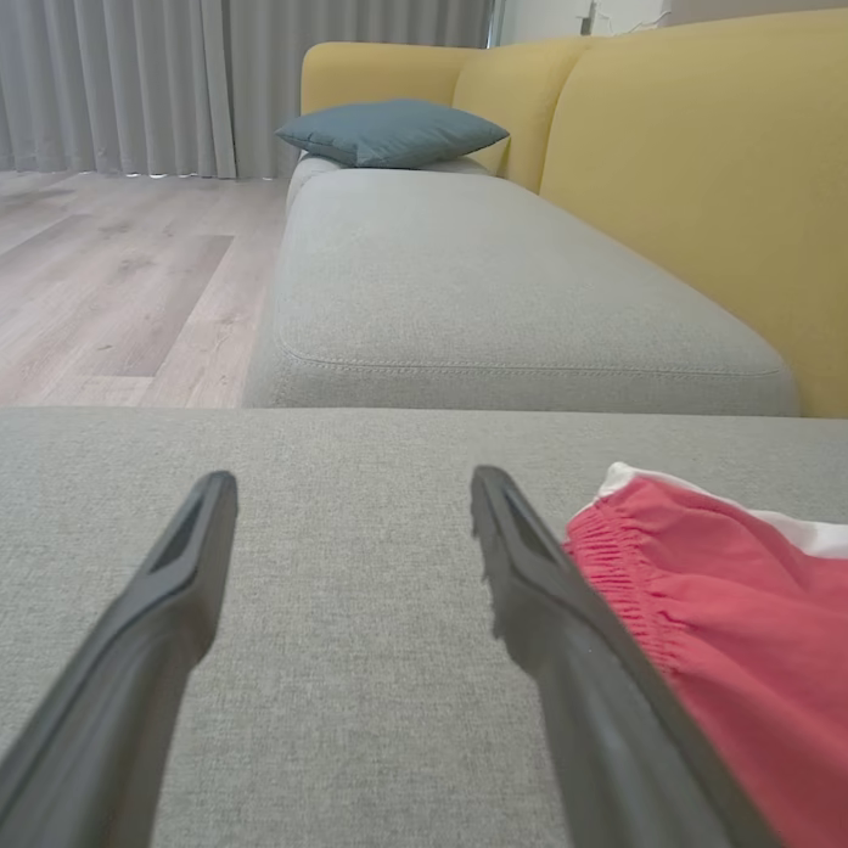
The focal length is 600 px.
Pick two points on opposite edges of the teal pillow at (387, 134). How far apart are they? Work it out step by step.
True size ≈ 65.3 cm
Endpoints: (276, 134), (507, 134)
Size in the image = 507 − 276 = 231 px
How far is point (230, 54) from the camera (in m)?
3.144
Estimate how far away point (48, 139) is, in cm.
332.2
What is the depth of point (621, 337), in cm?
58.4
